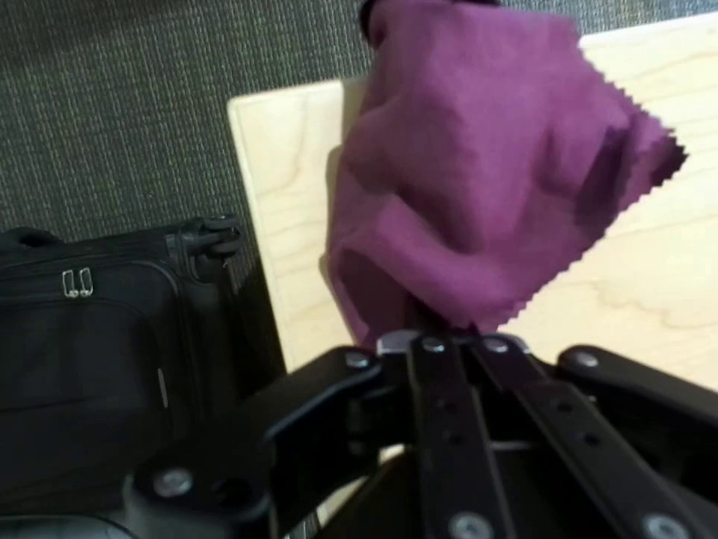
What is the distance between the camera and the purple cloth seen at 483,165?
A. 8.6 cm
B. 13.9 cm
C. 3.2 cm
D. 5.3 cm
B

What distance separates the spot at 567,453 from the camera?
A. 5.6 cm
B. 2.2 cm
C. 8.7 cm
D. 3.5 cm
C

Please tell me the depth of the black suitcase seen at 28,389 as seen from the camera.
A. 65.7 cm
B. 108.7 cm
A

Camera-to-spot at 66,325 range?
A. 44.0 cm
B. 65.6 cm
B

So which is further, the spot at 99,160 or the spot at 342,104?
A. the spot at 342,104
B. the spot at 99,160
B

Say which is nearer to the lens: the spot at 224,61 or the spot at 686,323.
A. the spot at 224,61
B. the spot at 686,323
B

